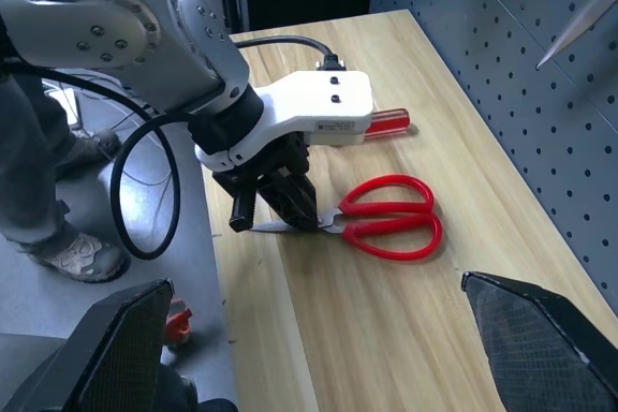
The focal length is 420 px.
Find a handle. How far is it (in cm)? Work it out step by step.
Pixel: (358, 230)
Opposite edges: (354, 246), (442, 233)
Span in the image = sqrt((442 - 354)^2 + (246 - 233)^2) = 89 px
Actual span: about 7.2 cm
Distance = focal length * actual span / span in the image = 420 * 7.2 / 89 = 34.0 cm
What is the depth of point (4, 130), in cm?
72.7
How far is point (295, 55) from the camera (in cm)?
49.5
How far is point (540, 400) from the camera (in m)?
0.075
